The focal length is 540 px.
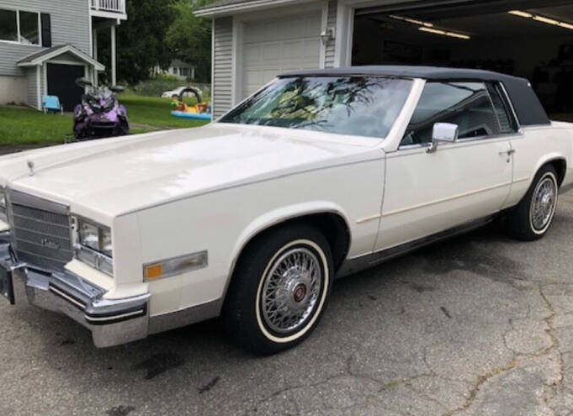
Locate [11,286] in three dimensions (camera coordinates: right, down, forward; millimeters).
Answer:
(-1412, 402, 2699)

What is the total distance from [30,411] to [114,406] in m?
0.38

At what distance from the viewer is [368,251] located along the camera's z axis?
11.6 feet

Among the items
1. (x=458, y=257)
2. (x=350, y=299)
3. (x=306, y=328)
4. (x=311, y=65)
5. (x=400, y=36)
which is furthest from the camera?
(x=400, y=36)

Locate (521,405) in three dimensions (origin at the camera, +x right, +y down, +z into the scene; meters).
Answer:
(1.16, 0.98, 2.68)

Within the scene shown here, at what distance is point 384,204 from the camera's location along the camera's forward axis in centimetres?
347

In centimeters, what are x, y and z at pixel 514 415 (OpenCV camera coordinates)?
(109, 100, 259)

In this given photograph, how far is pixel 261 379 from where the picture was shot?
282cm

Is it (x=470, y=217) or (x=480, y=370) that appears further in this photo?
(x=470, y=217)

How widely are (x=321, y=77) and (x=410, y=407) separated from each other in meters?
2.67

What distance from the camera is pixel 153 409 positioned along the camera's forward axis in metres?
2.54

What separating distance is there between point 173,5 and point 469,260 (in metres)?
39.9

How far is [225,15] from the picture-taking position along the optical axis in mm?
12926

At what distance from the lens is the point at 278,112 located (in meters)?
4.25

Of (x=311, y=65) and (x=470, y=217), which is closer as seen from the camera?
(x=470, y=217)

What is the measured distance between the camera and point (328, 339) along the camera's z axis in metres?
3.30

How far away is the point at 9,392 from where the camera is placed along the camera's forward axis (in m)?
2.62

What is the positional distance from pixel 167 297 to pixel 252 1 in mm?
10490

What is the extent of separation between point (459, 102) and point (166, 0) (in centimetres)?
3250

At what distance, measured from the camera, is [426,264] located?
470 cm

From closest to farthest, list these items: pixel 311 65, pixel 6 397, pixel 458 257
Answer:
pixel 6 397 < pixel 458 257 < pixel 311 65

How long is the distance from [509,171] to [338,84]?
1.72m
